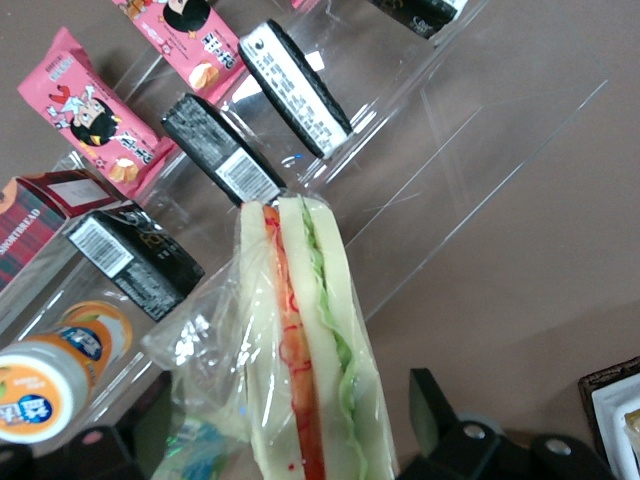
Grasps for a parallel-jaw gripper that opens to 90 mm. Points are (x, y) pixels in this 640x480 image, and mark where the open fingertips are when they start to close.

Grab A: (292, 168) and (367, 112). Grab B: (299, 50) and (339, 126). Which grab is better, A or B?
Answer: A

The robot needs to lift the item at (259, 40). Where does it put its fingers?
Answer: [[265, 126], [334, 73]]

